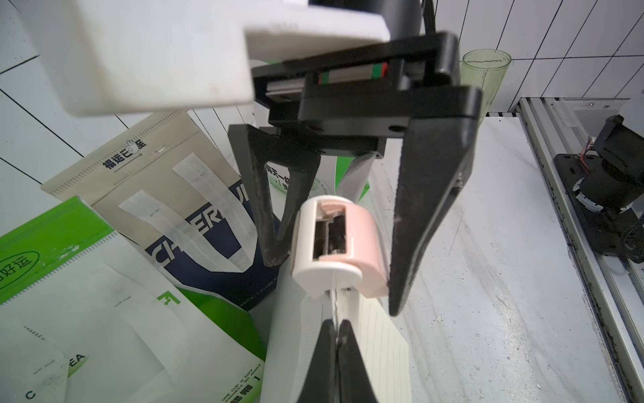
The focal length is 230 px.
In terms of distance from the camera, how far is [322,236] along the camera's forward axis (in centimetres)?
8.5

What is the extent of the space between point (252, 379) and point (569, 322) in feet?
1.31

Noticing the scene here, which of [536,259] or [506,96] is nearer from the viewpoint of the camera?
[536,259]

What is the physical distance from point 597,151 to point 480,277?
0.32 metres

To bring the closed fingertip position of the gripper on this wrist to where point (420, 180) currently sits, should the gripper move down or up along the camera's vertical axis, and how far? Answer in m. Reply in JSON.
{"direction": "up", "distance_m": 0.058}

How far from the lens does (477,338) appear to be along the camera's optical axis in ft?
0.95

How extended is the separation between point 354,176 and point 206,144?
0.17 metres

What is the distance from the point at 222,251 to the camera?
0.26m

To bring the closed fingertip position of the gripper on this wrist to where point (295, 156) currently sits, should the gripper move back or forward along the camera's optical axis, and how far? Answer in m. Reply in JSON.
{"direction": "forward", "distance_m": 0.052}

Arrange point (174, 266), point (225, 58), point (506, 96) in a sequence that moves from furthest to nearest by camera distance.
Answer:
point (506, 96)
point (174, 266)
point (225, 58)

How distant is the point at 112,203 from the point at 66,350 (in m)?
0.11

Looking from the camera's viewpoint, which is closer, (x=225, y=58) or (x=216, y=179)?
(x=225, y=58)

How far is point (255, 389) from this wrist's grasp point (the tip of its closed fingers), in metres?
0.26

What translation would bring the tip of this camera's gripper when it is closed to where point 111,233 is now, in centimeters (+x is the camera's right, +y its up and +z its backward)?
(-16.3, 2.9, -7.0)

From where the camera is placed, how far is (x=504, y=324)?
0.30 metres

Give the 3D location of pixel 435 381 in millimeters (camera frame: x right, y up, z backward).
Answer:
(123, -201, -273)

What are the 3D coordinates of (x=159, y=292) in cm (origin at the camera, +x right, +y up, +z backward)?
(-14.4, -7.0, -18.8)

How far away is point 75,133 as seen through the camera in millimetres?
330

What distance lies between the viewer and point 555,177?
408mm

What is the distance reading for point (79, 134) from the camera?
0.33 metres

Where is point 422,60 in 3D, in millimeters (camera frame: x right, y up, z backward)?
(31, 46, -78)

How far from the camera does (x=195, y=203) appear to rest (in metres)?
0.25

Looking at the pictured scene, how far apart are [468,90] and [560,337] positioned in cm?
37.3

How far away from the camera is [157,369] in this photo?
0.626 ft

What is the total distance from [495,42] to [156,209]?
68.7cm

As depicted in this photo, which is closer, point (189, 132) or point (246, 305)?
point (189, 132)

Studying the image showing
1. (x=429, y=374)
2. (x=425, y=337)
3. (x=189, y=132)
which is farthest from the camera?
(x=425, y=337)
